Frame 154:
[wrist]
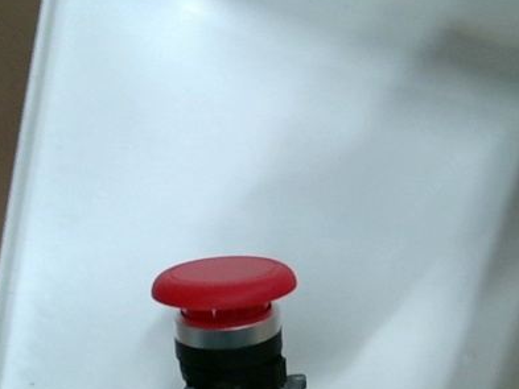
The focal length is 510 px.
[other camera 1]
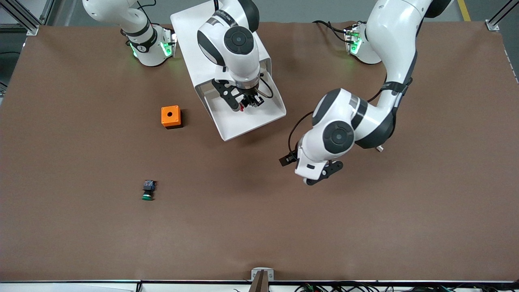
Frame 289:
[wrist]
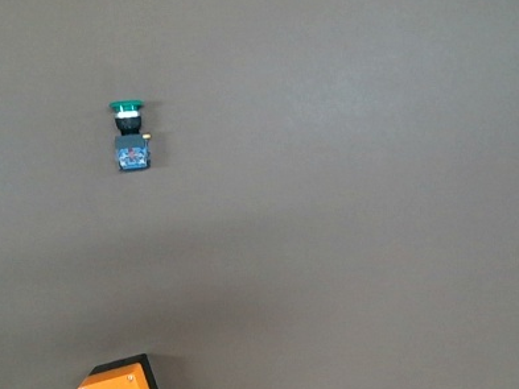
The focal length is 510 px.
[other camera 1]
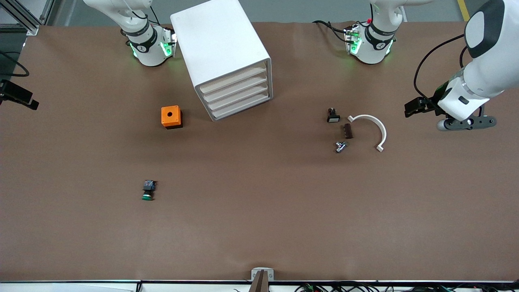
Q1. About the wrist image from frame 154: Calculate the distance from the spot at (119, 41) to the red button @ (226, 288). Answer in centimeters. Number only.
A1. 14.9

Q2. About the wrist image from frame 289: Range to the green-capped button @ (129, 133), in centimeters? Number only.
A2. 60.4

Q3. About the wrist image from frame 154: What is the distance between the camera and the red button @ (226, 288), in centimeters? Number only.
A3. 13.2

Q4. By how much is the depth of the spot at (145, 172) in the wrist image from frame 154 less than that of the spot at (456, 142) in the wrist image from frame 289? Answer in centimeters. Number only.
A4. 39.8

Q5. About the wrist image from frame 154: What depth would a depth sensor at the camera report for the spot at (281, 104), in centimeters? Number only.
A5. 22.0

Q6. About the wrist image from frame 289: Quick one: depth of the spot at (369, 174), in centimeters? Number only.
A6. 62.4

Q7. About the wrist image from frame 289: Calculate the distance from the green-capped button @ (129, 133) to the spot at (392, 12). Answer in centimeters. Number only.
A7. 33.7

